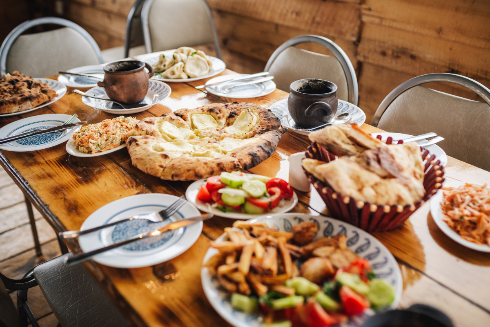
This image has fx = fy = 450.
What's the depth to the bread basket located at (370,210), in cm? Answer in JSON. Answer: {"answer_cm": 59.5}
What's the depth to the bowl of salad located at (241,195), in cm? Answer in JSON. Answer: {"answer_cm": 66.6}
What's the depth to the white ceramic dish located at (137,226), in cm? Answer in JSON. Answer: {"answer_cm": 65.1}
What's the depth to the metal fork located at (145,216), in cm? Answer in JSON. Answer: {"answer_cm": 66.1}
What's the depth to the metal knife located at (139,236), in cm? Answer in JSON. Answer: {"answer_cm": 61.3}
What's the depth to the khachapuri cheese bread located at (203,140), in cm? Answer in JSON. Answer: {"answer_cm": 87.5}
